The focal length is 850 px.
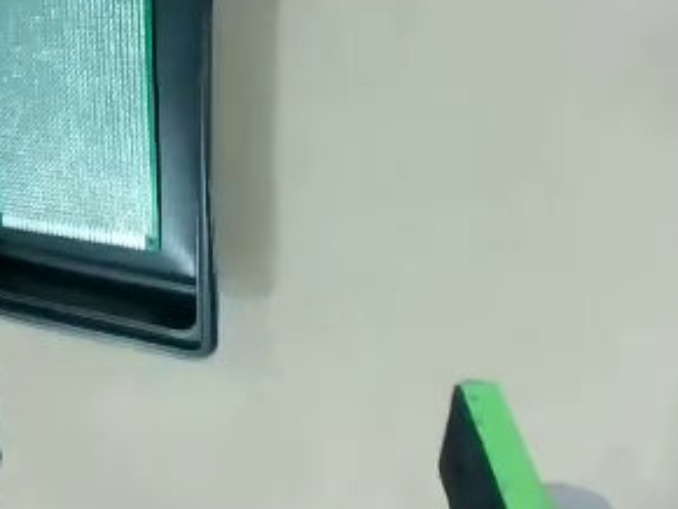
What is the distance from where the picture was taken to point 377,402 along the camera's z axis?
33.0cm

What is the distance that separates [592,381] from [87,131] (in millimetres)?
216

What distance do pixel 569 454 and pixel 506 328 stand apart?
0.205ft

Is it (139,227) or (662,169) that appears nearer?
(662,169)

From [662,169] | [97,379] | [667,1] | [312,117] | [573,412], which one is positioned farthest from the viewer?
[97,379]

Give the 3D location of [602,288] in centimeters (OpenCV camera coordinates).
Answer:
(9.4, 1.3, 28.8)

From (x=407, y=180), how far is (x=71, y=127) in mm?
132

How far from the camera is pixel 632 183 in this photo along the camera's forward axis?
0.888ft

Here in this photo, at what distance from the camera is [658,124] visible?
0.261 metres

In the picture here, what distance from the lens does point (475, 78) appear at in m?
0.269

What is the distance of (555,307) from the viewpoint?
0.969ft

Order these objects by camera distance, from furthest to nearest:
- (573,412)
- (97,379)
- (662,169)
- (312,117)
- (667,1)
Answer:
1. (97,379)
2. (573,412)
3. (312,117)
4. (662,169)
5. (667,1)

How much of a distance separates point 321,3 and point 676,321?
16.8 cm

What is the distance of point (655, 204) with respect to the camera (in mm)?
272

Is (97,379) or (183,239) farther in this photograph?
(97,379)

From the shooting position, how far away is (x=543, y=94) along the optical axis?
0.266 metres

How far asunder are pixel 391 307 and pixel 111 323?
106mm

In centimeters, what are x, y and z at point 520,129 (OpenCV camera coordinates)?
(6.1, -4.0, 27.2)

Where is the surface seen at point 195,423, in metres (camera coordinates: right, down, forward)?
(-0.061, 0.075, 0.358)

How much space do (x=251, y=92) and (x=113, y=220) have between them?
82 millimetres

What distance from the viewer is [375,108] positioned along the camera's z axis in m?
0.281

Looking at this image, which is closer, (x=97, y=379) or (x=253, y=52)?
(x=253, y=52)

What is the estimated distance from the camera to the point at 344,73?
27.8 cm
